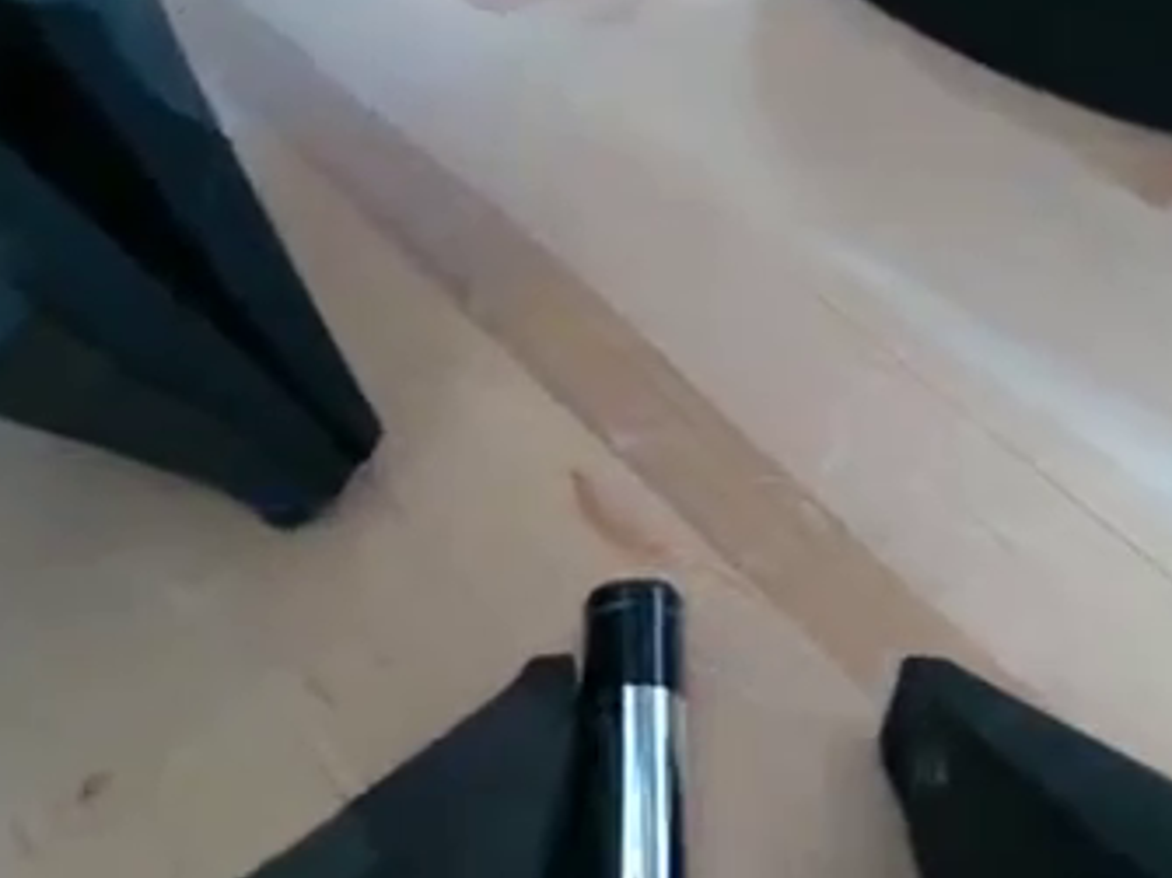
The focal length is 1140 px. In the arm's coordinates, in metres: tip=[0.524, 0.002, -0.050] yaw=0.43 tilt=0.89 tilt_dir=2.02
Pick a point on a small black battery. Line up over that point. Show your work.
Small black battery: at (624, 816)
Going straight down, the gripper lands at: (757, 726)
Offset right in the image ≈ -0.013 m
Offset up in the image ≈ -0.011 m
Image right, in the arm's axes = (cos(yaw), sin(yaw)) = (cos(0.43), sin(0.43)) = (0.909, 0.417)
Image up, in the arm's axes = (-sin(yaw), cos(yaw)) = (-0.417, 0.909)
Move = offset right * image right + offset up * image up = -0.013 * (0.909, 0.417) + (-0.011) * (-0.417, 0.909) = (-0.007, -0.015) m
New position = tip + move = (0.524, 0.002) + (-0.007, -0.015) = (0.517, -0.013) m
Length of the move = sqrt((-0.007)^2 + (-0.015)^2) = 0.017 m
Lined up before the move (within 0.02 m)? 0.017 < 0.02, so yes
